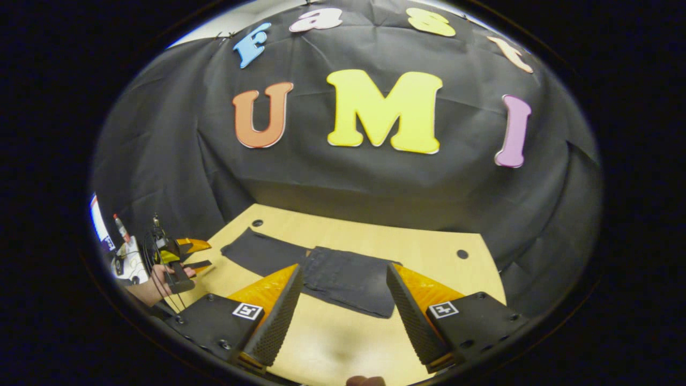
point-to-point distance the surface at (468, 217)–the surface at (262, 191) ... 940 mm
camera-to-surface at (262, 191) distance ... 756 mm
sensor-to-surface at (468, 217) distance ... 580 mm
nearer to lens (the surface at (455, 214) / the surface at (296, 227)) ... the surface at (455, 214)
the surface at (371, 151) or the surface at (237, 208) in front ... the surface at (371, 151)
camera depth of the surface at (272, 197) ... 768 mm
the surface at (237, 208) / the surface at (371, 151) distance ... 781 mm
